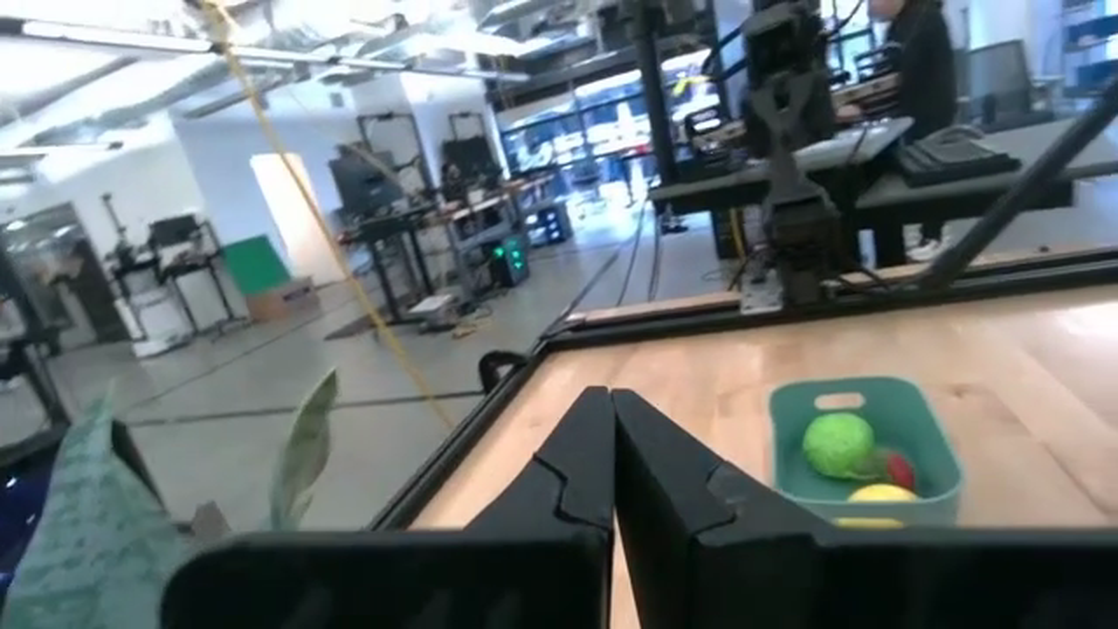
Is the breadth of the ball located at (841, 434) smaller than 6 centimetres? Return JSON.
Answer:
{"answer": true}
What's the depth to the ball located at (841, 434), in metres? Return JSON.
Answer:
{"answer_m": 0.394}
